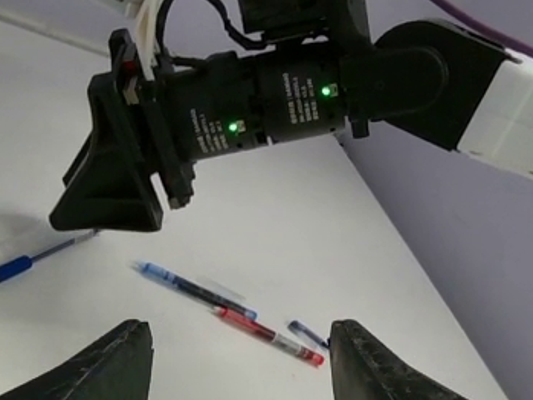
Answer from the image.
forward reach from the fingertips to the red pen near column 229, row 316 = 8.1 inches
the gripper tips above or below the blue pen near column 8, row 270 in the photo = Below
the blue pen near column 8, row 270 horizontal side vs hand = Left
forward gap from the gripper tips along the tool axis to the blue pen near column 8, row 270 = 6.3 inches
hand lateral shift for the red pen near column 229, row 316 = Left 0.8 inches
